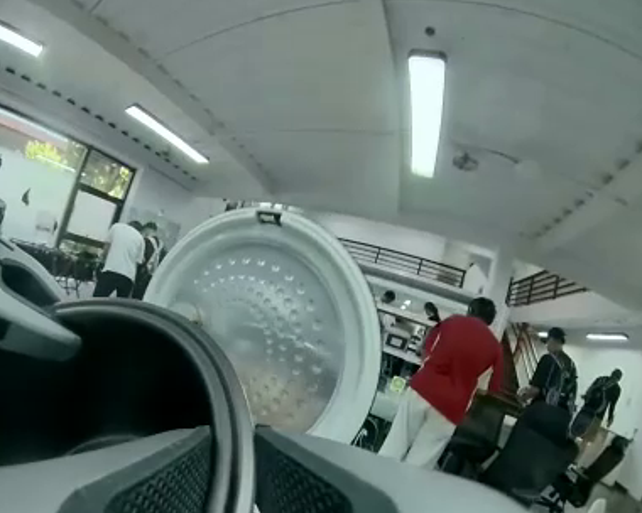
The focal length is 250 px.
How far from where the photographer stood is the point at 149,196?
12.072 feet

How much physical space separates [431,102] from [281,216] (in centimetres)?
169.0

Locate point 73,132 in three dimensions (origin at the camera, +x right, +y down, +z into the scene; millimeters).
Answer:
(-3095, -1895, 2330)

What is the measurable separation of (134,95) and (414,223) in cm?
369.5

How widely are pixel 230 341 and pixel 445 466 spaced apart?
210.4 centimetres

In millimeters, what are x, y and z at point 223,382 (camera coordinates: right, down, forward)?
(-42, 57, 101)

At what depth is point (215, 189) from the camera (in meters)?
4.364

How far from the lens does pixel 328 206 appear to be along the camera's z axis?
388.1 centimetres

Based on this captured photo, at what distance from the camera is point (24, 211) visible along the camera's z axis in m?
1.937

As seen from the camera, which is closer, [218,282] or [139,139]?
[218,282]

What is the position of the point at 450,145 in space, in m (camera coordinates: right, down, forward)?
(1.142, -0.957, 2.241)

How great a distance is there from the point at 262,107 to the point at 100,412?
274.5cm

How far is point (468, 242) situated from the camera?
11.173ft

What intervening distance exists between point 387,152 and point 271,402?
2.806m

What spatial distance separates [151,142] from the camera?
10.631 ft

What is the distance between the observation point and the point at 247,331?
218mm

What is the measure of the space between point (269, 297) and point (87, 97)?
3756mm

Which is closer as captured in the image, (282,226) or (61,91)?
(282,226)

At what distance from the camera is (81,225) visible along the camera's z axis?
2.755 m

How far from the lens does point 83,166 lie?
263.8 centimetres

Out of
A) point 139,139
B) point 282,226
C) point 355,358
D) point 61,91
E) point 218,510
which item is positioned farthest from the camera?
point 139,139

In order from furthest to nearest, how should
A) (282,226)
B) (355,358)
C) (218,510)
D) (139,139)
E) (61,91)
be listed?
1. (139,139)
2. (61,91)
3. (282,226)
4. (355,358)
5. (218,510)

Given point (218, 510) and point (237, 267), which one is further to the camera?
point (237, 267)
